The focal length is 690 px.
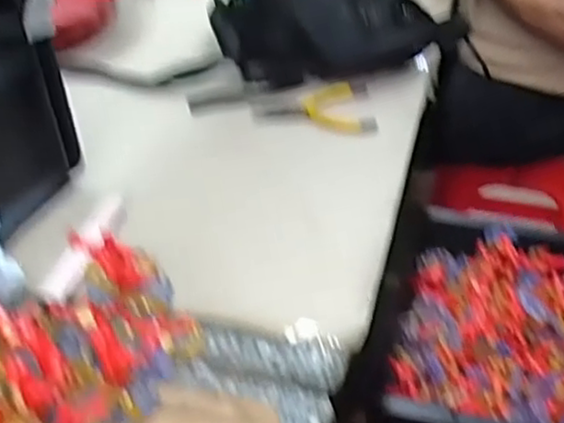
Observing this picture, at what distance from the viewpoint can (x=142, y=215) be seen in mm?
583

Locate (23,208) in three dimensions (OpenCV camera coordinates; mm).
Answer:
(-197, -3, 560)

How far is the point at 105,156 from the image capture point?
2.126ft

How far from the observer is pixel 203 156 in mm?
661

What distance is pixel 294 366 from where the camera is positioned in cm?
45.2

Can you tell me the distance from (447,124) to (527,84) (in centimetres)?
15.6

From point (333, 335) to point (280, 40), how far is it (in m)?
0.428

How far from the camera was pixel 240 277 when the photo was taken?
1.728ft

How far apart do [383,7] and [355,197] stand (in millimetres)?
291

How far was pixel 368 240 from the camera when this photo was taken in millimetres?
547

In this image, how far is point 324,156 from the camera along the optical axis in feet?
2.129

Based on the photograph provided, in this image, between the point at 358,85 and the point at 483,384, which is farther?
the point at 358,85

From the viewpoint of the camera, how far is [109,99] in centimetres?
74.2

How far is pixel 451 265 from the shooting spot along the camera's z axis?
81.4 centimetres

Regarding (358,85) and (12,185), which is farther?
(358,85)

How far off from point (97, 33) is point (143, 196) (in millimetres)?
374

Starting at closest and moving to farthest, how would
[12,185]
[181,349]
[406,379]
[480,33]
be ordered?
[181,349]
[12,185]
[406,379]
[480,33]

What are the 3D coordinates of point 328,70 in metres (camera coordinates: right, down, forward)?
(0.053, -0.160, 0.778)

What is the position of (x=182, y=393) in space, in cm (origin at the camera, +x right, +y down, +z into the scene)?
(-6.0, 11.1, 43.5)

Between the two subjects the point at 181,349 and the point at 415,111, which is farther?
the point at 415,111

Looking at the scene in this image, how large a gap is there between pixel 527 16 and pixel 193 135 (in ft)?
1.866

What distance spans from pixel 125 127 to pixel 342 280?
0.980ft

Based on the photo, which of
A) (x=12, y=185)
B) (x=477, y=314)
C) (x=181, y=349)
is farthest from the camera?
(x=477, y=314)
